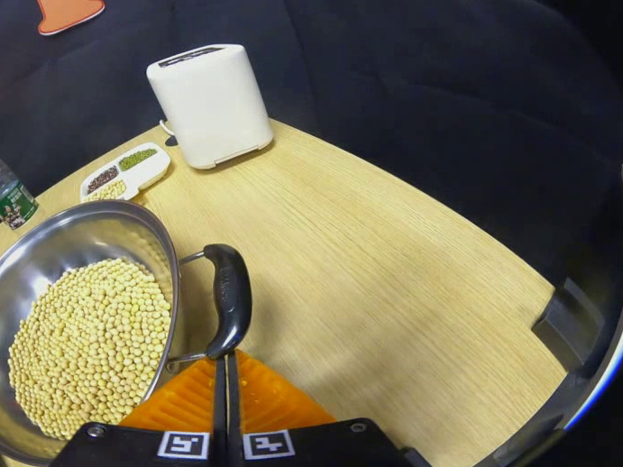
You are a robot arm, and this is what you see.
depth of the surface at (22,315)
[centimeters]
~16.8 centimeters.
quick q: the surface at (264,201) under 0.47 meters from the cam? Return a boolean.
True
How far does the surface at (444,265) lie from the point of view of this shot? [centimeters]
~19.7 centimeters.
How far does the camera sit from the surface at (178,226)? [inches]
~10.3 inches.
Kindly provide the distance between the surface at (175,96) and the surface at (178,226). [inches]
~6.0 inches.
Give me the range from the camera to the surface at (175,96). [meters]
~0.233 meters.
